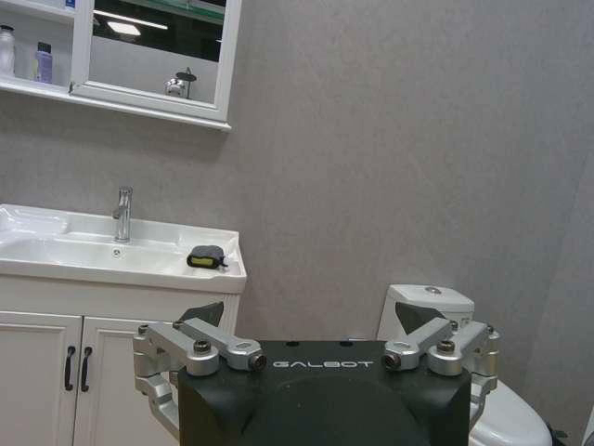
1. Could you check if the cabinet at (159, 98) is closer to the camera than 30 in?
No
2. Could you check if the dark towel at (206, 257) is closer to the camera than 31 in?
No
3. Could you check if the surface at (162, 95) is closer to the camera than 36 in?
No
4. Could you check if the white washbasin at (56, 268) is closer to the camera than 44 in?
Yes
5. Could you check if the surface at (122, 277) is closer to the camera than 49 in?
Yes
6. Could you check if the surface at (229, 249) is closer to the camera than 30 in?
No
